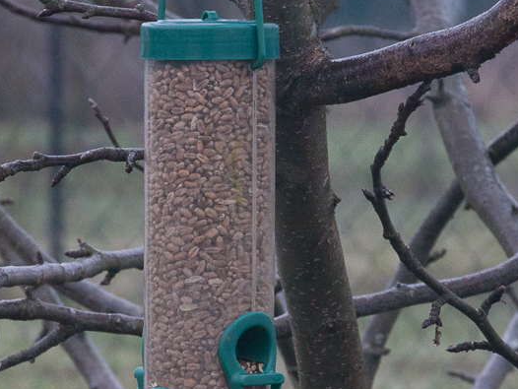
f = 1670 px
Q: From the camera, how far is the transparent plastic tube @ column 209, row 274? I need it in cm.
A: 83.7 cm
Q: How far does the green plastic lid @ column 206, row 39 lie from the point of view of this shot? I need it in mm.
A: 786 mm
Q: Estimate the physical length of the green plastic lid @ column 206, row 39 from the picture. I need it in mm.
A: 65 mm
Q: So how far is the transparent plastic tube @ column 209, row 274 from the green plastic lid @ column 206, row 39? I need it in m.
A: 0.120 m
